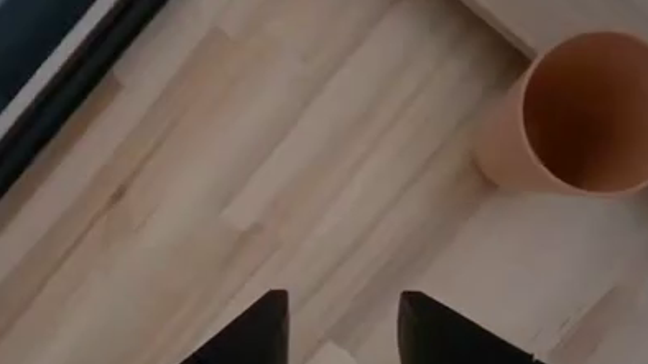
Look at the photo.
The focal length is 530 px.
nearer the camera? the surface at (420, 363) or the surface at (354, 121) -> The surface at (420, 363).
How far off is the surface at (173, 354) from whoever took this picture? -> About 0.378 m.
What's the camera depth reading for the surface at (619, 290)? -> About 0.394 m.
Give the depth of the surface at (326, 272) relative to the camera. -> About 0.388 m.
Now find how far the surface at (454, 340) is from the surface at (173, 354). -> About 0.341 m.
